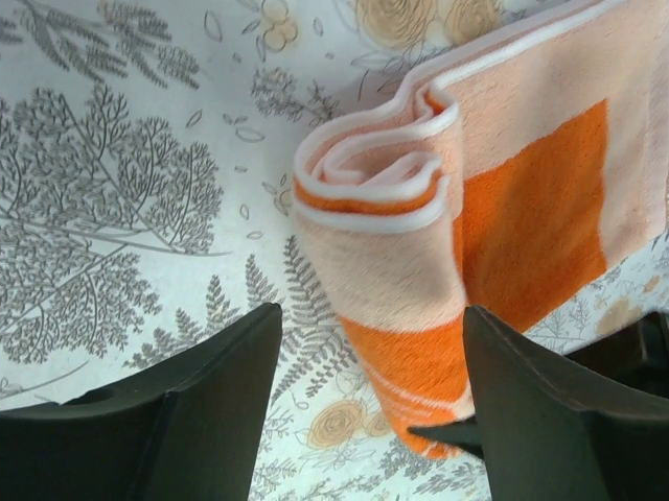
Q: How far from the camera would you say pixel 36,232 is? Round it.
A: Its depth is about 0.16 m.
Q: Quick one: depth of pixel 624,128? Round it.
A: I'd say 0.25 m.
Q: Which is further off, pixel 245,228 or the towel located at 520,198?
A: the towel located at 520,198
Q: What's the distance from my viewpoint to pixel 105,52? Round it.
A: Close to 0.15 m.
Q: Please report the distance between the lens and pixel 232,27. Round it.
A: 0.16 m.
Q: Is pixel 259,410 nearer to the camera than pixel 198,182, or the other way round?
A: Going with pixel 259,410.
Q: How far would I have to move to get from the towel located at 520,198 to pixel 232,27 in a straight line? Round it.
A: The distance is about 0.16 m.
